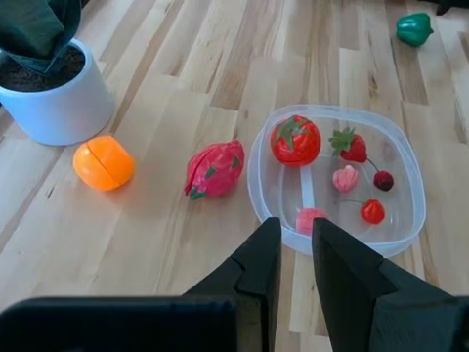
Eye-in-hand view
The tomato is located 22.8 centimeters from the end effector's fingertips.
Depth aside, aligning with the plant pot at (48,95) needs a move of 23.0 centimeters to the left and 2.9 centimeters up.
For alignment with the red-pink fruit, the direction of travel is left.
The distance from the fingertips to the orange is 25.8 centimeters.
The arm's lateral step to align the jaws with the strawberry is 7.9 centimeters to the right.
